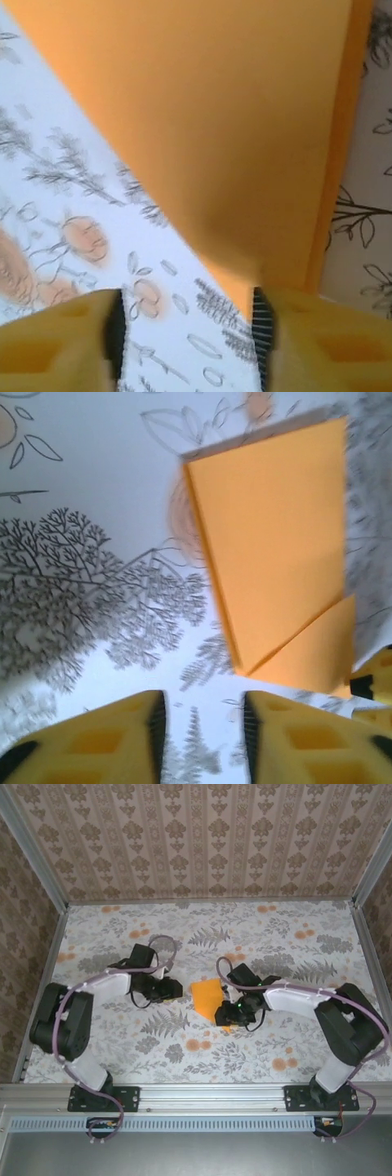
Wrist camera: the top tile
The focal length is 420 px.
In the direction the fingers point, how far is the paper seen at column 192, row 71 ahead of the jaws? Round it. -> approximately 2 cm
